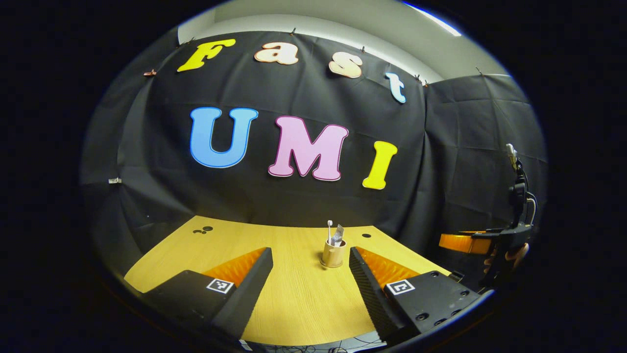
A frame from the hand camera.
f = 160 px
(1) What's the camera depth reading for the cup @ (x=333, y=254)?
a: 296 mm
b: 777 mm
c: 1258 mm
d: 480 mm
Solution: d
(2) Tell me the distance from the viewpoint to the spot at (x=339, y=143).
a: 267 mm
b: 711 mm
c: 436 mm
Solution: b
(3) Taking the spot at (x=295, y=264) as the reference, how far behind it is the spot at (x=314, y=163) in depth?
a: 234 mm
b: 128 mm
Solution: a
